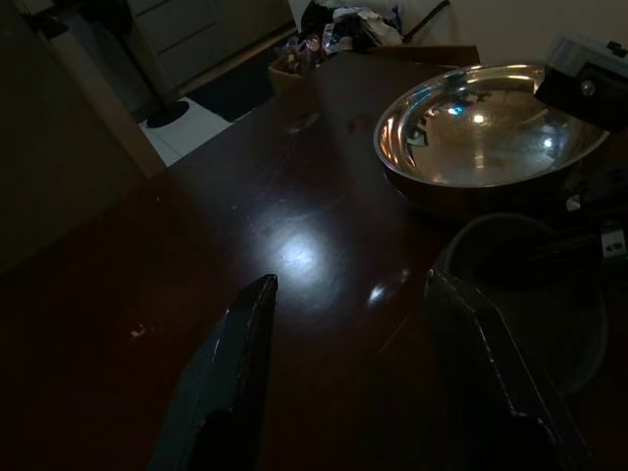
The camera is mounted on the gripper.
Prompt: Camera-to-pixel <231, 138> range?
A: 60.8 cm
B: 101.1 cm
Response: A

Prompt: Camera-to-pixel <385, 323> range?
A: 72.7 cm
B: 47.0 cm
C: 30.4 cm
Response: C

Prompt: Camera-to-pixel <387, 23> range?
A: 262.5 cm
B: 126.6 cm
Response: B

